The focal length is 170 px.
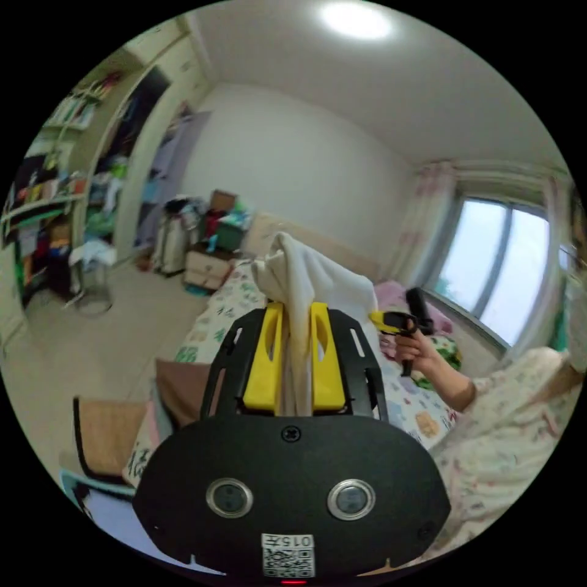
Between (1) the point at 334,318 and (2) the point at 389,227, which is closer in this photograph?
(1) the point at 334,318

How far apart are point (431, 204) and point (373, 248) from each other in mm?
1098

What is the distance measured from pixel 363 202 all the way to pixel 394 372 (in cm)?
222.9

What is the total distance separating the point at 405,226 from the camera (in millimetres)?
2010

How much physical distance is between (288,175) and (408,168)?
200.7cm

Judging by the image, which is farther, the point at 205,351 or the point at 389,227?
the point at 389,227

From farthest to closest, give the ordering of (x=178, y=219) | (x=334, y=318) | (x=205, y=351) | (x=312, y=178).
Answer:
(x=312, y=178)
(x=178, y=219)
(x=205, y=351)
(x=334, y=318)

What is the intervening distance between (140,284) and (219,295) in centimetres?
124.1

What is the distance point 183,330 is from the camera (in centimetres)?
120.8

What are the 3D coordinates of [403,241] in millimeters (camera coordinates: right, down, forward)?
(1490, -795, 2007)

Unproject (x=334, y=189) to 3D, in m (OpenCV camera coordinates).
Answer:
(0.539, -1.478, 2.014)

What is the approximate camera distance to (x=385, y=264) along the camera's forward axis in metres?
2.317

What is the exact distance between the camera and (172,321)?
4.000 feet

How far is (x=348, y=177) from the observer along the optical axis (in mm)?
1954

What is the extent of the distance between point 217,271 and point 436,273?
104.37 inches

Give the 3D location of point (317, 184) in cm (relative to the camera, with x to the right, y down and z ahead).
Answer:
(29.9, -151.5, 196.1)

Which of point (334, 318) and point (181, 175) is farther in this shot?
point (181, 175)

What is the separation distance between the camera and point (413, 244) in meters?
1.834

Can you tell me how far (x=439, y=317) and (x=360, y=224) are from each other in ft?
5.580

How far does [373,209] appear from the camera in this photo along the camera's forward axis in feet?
7.147

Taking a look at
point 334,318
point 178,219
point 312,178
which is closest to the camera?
point 334,318

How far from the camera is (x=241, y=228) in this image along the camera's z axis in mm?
1816

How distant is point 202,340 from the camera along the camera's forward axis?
0.620 metres
